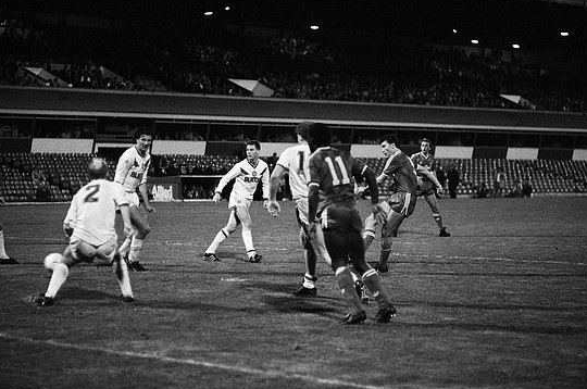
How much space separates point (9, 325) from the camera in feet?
32.4

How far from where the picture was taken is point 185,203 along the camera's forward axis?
44332 mm

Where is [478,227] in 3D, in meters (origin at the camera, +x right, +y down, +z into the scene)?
(5.65, 1.01, 27.61)

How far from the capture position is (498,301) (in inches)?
477

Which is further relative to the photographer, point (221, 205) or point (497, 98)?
point (497, 98)

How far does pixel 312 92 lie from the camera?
59.8 m

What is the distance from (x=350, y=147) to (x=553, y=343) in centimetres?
5141

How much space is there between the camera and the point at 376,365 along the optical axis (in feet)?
26.2

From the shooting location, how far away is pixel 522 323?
10.4 metres

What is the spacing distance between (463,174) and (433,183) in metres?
39.3

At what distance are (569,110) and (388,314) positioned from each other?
203 ft

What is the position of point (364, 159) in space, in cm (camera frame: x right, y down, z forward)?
(467, -232, 5949)

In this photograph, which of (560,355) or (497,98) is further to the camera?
(497,98)

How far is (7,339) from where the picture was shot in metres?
9.09

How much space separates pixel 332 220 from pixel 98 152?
42.7m

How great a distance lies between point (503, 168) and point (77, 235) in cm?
5565

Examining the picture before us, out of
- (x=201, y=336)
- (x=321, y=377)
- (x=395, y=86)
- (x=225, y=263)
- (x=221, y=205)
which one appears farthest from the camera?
(x=395, y=86)

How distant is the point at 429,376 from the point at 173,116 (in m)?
47.5

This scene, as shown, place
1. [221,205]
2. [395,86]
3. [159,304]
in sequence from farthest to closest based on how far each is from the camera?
1. [395,86]
2. [221,205]
3. [159,304]

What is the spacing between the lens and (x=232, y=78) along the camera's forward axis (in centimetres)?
5794

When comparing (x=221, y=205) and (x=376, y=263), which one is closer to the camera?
(x=376, y=263)

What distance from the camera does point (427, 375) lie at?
765 cm

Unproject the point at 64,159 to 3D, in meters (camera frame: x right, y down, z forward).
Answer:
(-12.10, -1.87, 48.11)
